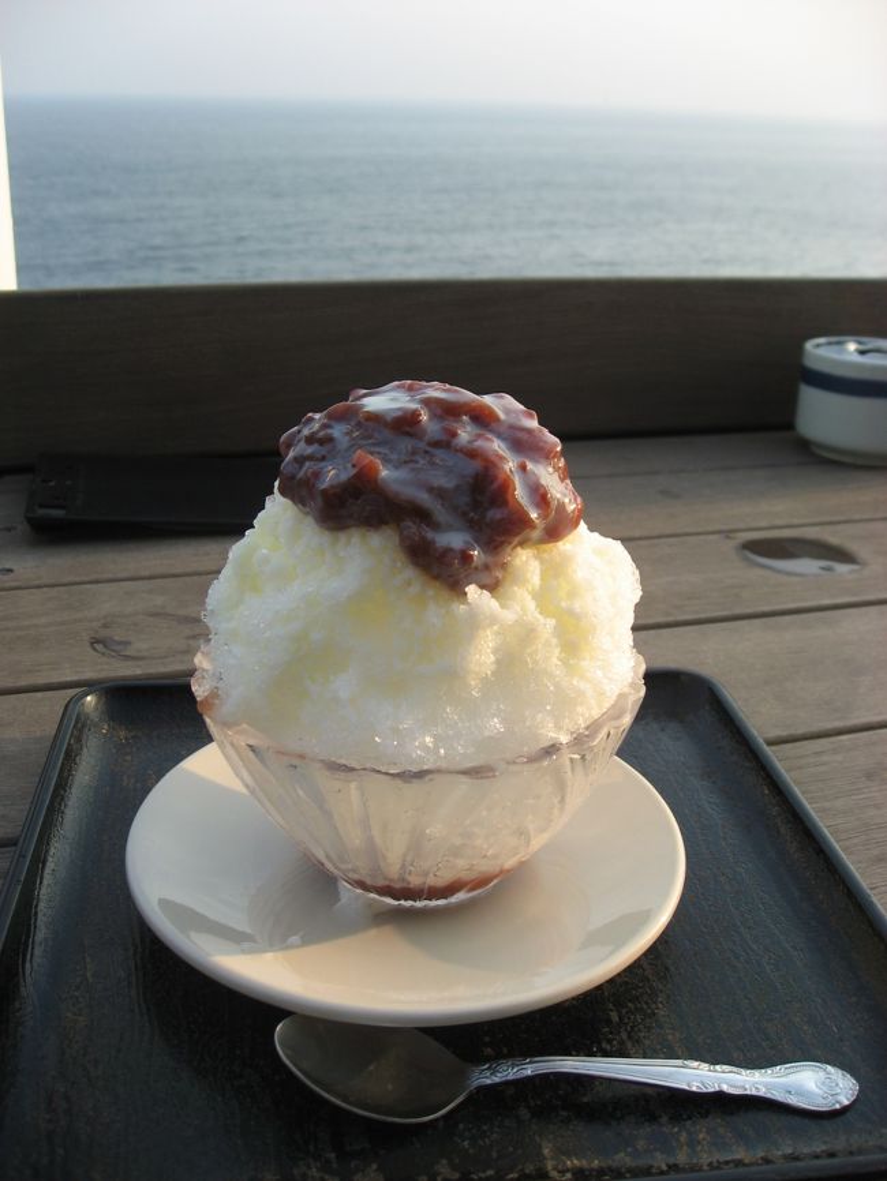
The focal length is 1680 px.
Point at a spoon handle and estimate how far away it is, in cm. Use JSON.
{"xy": [695, 1078], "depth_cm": 42.6}
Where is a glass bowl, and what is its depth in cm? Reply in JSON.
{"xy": [422, 805], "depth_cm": 45.2}
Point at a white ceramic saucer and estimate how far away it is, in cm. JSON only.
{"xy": [381, 945], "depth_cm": 46.0}
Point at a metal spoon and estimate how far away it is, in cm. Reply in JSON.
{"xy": [446, 1079], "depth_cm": 42.2}
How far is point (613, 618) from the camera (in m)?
0.494
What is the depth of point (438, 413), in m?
0.472
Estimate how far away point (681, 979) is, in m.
0.464
